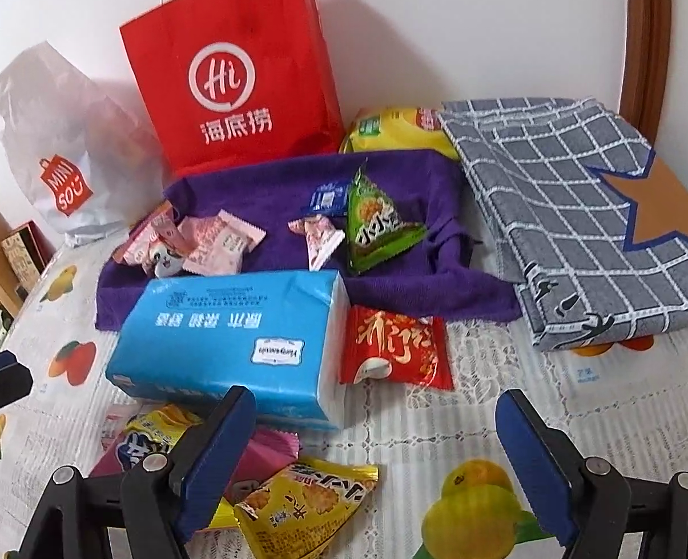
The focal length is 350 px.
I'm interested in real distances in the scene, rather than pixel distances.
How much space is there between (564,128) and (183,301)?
0.437m

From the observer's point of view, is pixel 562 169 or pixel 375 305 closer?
pixel 375 305

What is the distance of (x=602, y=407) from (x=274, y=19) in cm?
43.6

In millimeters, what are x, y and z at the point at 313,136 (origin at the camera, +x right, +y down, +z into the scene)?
(-38, -164, 381)

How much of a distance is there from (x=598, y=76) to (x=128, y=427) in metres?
0.684

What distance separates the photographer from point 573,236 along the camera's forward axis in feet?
0.786

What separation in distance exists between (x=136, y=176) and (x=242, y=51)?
0.743 feet

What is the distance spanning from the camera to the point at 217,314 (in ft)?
0.658

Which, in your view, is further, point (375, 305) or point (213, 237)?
point (213, 237)

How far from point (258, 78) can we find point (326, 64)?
89 millimetres

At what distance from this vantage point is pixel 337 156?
38.4cm

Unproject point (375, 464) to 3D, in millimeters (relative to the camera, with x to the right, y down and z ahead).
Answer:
(17, 105, 179)

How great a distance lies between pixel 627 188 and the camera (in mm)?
277

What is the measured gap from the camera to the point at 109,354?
27.7cm

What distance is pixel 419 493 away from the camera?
16.2cm

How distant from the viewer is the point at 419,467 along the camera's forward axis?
0.173 m

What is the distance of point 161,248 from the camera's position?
0.287m

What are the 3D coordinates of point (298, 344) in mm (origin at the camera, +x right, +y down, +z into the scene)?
(-24, 33, 178)

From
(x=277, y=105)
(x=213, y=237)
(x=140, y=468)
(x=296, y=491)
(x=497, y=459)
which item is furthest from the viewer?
(x=277, y=105)

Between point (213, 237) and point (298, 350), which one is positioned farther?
point (213, 237)

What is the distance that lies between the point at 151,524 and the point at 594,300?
0.248 meters

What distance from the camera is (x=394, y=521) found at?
0.153 meters

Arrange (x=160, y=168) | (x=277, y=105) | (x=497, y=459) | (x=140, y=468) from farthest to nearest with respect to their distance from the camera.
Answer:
1. (x=160, y=168)
2. (x=277, y=105)
3. (x=497, y=459)
4. (x=140, y=468)
